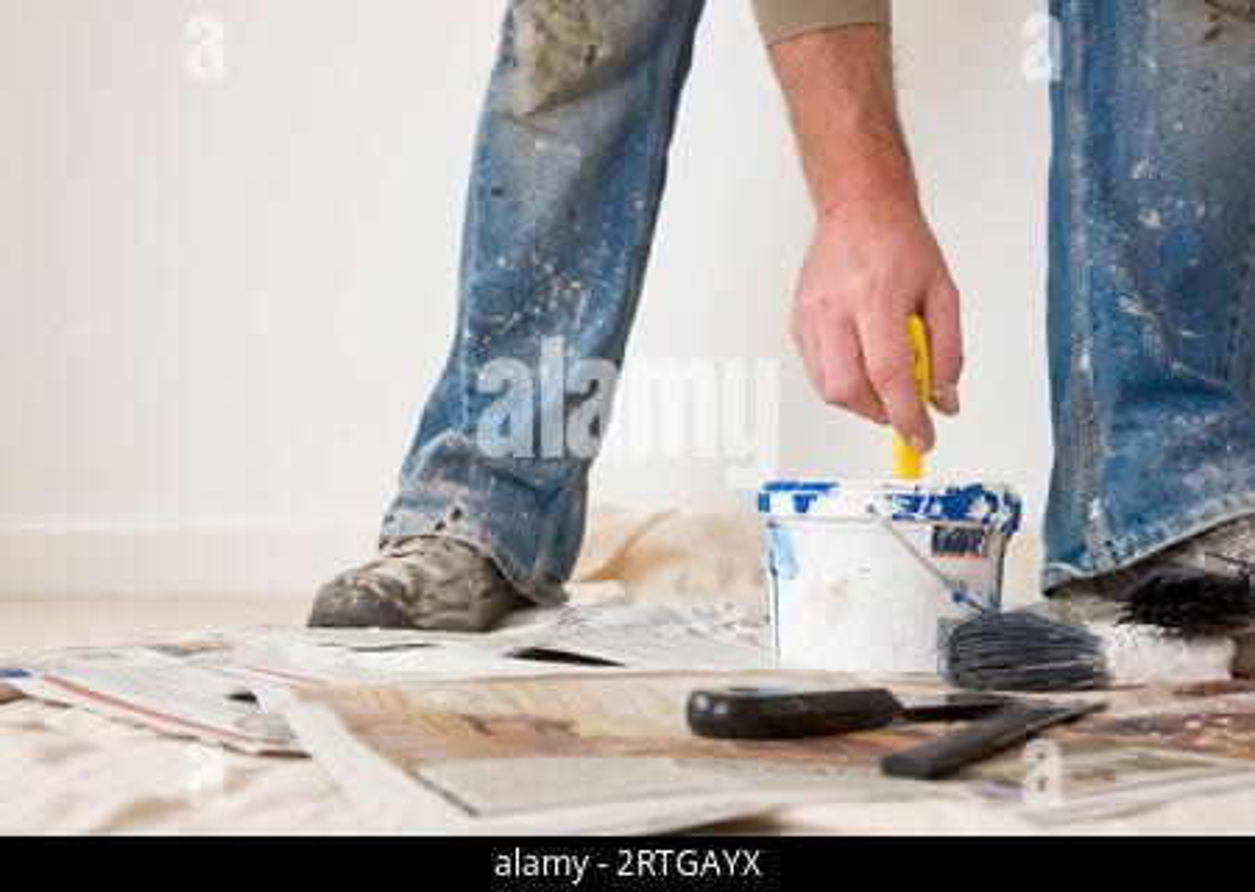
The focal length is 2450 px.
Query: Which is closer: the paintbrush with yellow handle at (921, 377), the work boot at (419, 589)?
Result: paintbrush with yellow handle
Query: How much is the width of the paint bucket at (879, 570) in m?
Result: 0.17
